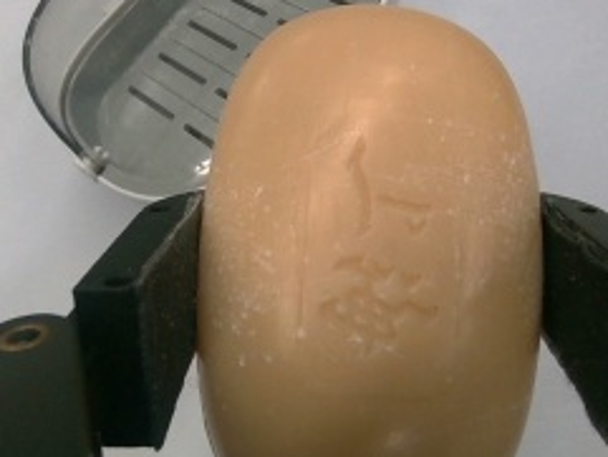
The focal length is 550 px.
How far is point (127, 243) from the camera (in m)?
0.081
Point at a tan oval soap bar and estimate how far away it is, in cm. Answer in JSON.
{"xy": [372, 238], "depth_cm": 7.6}
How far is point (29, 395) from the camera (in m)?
0.060
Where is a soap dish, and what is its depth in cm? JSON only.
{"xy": [160, 11], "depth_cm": 19.8}
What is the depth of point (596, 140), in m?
0.212
